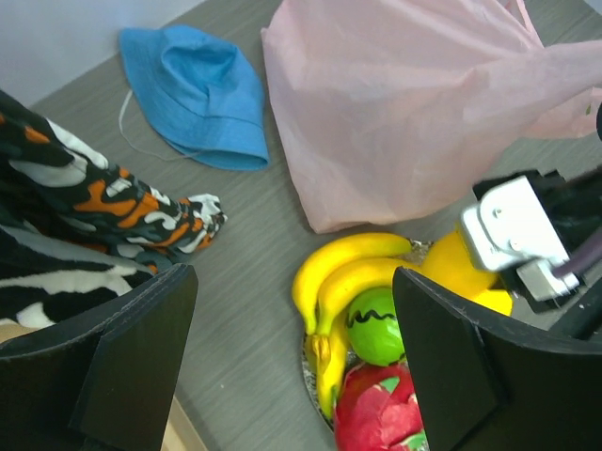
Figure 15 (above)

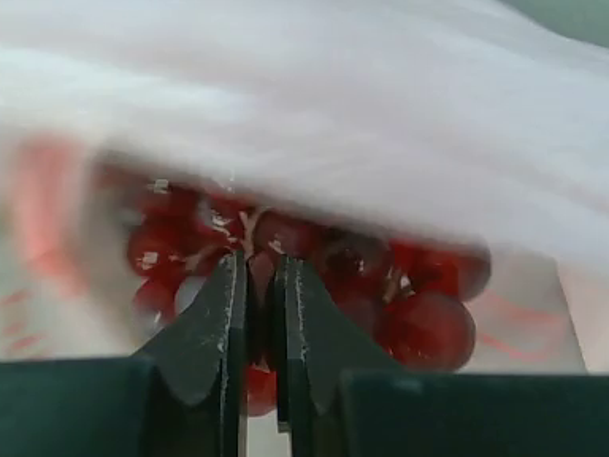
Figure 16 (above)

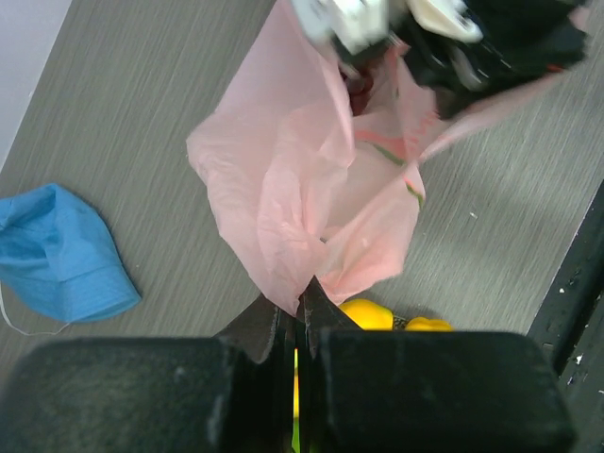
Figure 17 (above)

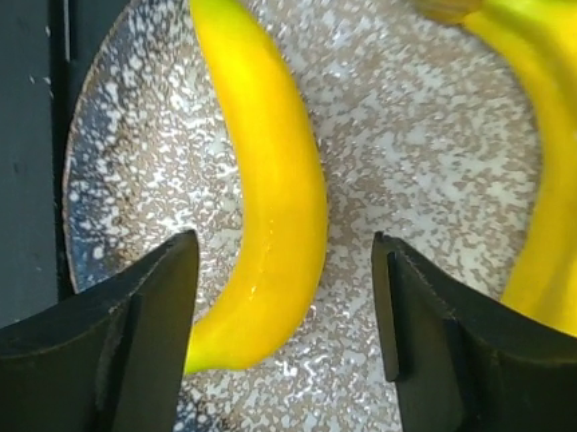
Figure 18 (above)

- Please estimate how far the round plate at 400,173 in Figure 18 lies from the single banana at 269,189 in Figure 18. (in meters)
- 0.068 m
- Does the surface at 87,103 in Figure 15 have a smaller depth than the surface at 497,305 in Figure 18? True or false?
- false
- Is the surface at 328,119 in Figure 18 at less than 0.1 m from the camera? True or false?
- false
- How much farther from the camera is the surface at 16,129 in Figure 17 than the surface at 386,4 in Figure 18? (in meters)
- 0.297 m
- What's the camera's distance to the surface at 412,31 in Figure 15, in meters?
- 0.333 m
